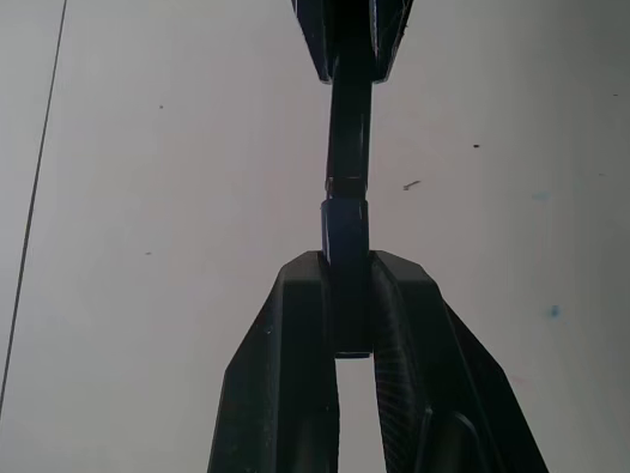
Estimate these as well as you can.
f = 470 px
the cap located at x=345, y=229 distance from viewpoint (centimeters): 10
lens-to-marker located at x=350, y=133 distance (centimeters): 10
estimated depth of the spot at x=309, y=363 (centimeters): 7
